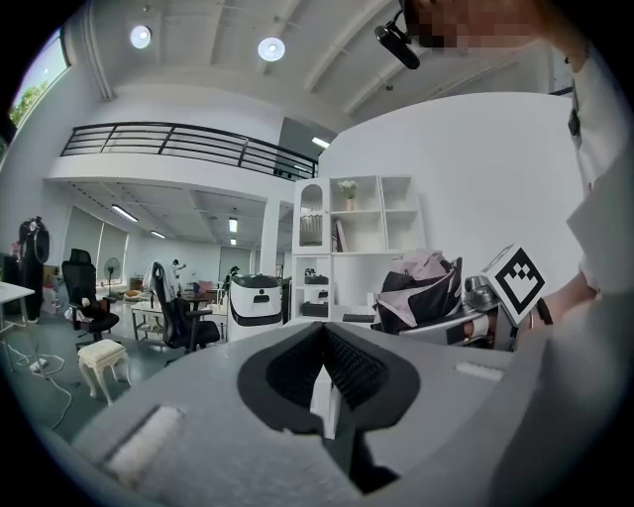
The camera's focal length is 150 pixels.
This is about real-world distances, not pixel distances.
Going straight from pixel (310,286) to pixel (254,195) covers 1.92 m.
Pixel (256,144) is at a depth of 2.45 m.
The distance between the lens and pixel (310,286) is 1.15 m.
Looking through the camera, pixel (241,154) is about 2.26 m away.
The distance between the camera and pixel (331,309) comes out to 1.05 m.
